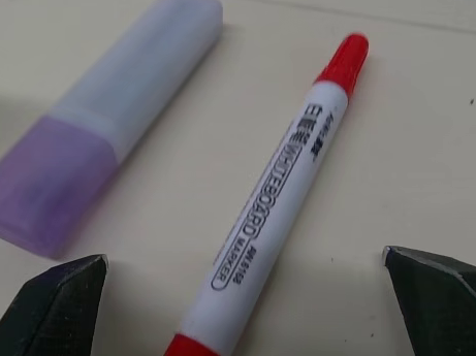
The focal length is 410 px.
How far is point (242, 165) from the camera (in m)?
0.13
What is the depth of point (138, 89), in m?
0.13
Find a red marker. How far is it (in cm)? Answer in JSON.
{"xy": [274, 186], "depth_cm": 11.2}
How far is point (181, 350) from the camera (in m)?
0.09
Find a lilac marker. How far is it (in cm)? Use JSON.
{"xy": [94, 119], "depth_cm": 11.8}
